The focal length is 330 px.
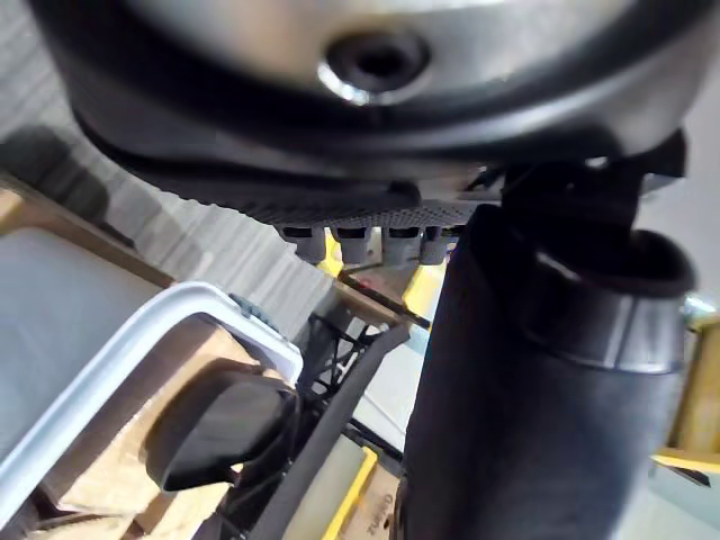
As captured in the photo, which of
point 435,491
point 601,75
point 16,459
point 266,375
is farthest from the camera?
point 266,375

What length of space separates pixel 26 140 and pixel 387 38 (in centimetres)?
90.9

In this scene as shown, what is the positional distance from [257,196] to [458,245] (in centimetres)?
3.9

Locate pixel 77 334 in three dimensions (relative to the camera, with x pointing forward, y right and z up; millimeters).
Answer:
(358, -317, -50)

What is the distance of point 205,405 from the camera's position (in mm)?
425

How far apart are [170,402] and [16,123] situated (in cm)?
61.7

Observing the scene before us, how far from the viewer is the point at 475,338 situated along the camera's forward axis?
56 millimetres

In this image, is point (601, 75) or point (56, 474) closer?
point (601, 75)

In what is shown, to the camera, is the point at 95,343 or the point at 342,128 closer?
the point at 342,128

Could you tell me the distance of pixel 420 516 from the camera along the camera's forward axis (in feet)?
0.226

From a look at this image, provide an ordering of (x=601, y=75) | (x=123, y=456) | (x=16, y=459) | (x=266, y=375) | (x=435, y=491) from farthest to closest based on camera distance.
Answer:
1. (x=266, y=375)
2. (x=123, y=456)
3. (x=16, y=459)
4. (x=435, y=491)
5. (x=601, y=75)

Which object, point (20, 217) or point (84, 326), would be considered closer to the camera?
point (84, 326)

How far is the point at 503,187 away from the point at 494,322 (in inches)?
0.99

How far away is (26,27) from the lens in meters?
0.537

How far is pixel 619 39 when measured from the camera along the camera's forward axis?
0.127 ft

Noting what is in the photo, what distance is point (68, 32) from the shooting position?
3.7 cm

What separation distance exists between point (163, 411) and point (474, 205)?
1.567 feet

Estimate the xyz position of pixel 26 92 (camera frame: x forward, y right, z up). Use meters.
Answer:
(0.584, -0.625, 0.350)

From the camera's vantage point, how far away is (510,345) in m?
0.051

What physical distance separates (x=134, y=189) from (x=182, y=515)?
74.8 centimetres

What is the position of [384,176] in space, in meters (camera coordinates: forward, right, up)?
(0.054, 0.002, 0.018)

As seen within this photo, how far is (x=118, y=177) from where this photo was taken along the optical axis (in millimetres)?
801

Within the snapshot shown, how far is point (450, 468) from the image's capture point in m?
0.061
